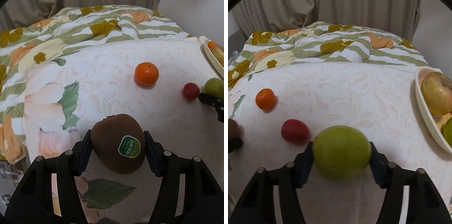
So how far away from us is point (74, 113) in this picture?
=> 13.7 centimetres
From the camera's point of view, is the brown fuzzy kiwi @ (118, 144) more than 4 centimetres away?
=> yep
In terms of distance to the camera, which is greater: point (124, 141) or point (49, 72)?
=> point (49, 72)
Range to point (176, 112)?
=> 14.0 centimetres
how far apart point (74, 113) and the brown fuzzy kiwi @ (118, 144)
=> 8.0 centimetres
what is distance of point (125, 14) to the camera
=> 48.0 centimetres
